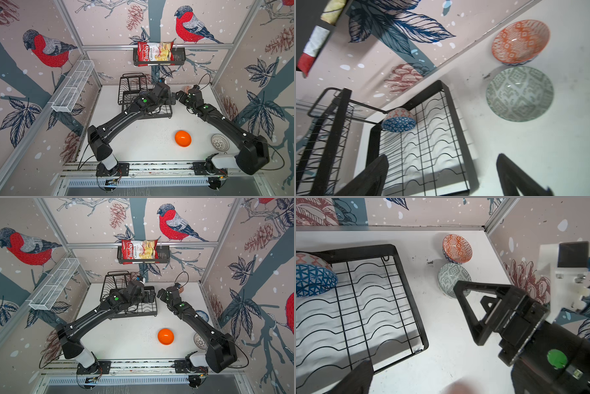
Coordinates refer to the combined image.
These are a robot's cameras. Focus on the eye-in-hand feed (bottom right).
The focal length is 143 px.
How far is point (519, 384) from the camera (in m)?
0.09
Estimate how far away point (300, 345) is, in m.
0.29
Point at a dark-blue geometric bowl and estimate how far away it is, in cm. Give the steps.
Position in the image: (300, 279)
Edges: (299, 252), (301, 296)
Apparent size = √((301 - 299)² + (296 - 252)²) = 44 px
Physical size ≈ 9.5 cm
Distance = focal length × physical size / apparent size = 143 × 9.5 / 44 = 30.9 cm
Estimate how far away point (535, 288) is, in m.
0.60
